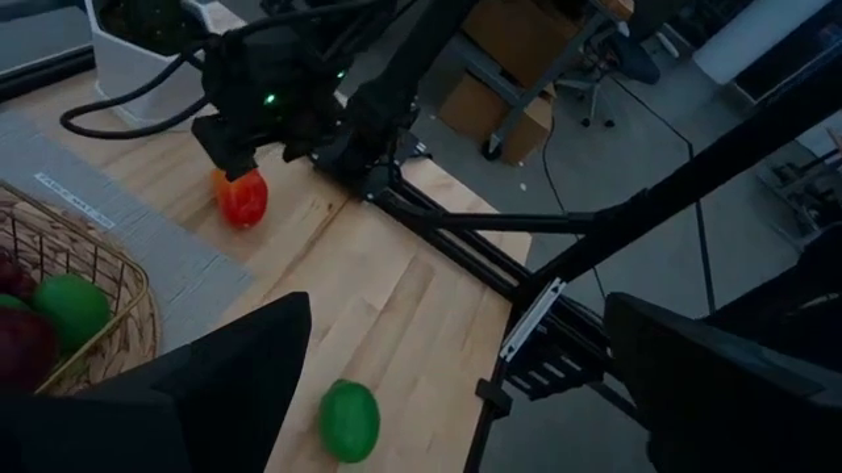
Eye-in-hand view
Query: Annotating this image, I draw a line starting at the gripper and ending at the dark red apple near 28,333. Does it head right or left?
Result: left
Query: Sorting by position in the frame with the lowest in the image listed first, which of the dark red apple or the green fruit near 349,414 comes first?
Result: the green fruit
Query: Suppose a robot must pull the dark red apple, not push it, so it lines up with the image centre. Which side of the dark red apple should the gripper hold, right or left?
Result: right
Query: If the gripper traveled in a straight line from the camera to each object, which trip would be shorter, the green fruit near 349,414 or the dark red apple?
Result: the dark red apple
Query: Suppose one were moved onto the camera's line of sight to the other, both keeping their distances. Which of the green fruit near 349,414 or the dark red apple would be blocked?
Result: the green fruit
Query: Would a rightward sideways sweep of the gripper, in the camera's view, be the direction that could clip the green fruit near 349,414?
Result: no
